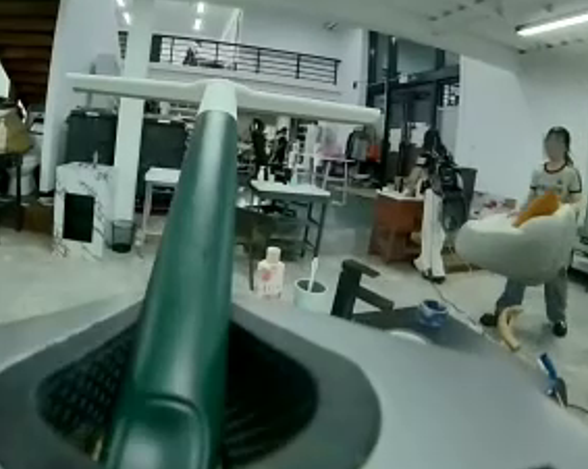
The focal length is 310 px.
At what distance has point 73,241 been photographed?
2.33 metres

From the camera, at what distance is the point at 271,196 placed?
9.797 ft

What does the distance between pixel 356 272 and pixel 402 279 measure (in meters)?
2.77

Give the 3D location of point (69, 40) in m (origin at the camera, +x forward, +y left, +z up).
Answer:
(2.286, 2.314, 1.997)

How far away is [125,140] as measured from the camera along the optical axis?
101.20 inches

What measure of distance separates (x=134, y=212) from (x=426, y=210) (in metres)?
3.08

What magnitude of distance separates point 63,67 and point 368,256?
13.449 feet

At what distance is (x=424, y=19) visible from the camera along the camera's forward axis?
132.60 inches

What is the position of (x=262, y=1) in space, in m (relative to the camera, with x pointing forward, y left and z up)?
(2.625, 0.169, 2.323)

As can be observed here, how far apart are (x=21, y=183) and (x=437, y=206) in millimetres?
4389

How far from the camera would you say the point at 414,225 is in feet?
12.57

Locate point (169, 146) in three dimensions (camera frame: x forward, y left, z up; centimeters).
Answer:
(303.6, 128.7, 89.7)

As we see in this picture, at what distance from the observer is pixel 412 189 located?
148.95 inches

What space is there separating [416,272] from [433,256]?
0.919 ft

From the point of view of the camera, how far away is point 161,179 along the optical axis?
2732mm

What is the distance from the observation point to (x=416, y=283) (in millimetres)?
3396

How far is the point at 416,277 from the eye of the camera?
3.53 m

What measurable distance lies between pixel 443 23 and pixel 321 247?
122.42 inches
